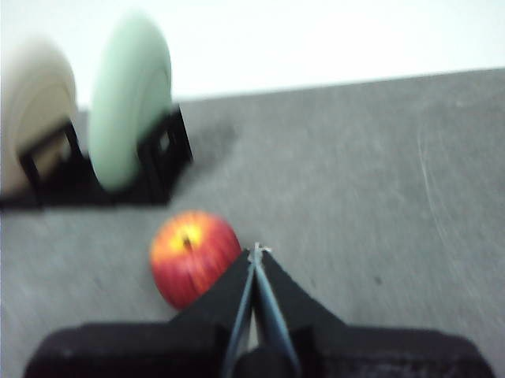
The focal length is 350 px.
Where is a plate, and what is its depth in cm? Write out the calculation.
Pixel: (132, 98)
Edges: (108, 191), (152, 22)
Size in pixels = sqrt((152 - 108)^2 + (191 - 22)^2) = 175 px
Real size: about 19.0 cm
Depth = focal length * real size / size in pixels = 350 * 19.0 / 175 = 38.0 cm
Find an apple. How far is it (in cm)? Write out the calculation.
Pixel: (195, 246)
Edges: (157, 285), (223, 219)
Size in pixels = sqrt((223 - 157)^2 + (285 - 219)^2) = 93 px
Real size: about 6.8 cm
Depth = focal length * real size / size in pixels = 350 * 6.8 / 93 = 25.6 cm
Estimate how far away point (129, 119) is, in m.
0.36
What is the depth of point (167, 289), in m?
0.25
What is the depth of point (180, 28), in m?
0.70
